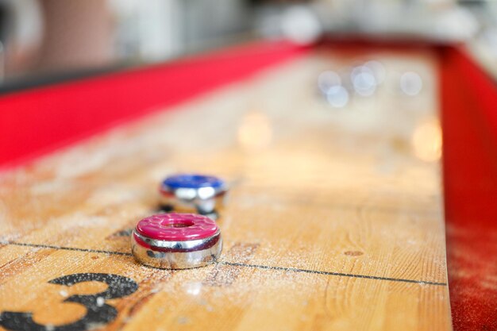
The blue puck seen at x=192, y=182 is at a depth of 34 inches.
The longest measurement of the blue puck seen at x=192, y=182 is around 2 inches.
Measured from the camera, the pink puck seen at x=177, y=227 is 30 inches away.
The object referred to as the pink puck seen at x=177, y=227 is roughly 2 inches long.
